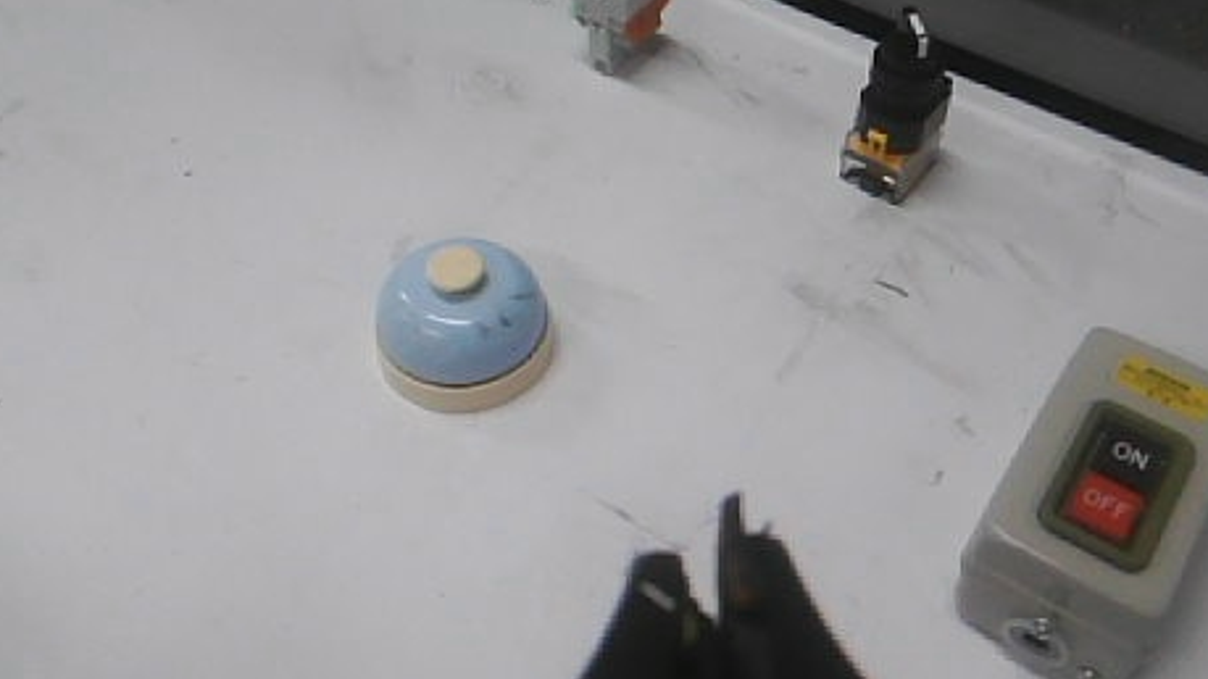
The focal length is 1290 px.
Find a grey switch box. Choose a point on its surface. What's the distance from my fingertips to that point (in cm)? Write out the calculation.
Where the fingertips would meet: at (723, 648), depth ≈ 11.7 cm
Grey switch box: at (1085, 535), depth ≈ 36.7 cm
Forward = object depth − fingertip depth = 36.7 − 11.7 = 25.0 cm
Right of the fingertips ≈ 10.9 cm
Down from the fingertips ≈ 3.7 cm
Distance = √(forward² + right² + down²) = √(25.0² + 10.9² + 3.7²) = 27.5 cm
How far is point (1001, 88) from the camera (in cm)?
58.8
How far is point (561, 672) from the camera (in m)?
0.39
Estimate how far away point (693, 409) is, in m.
0.46
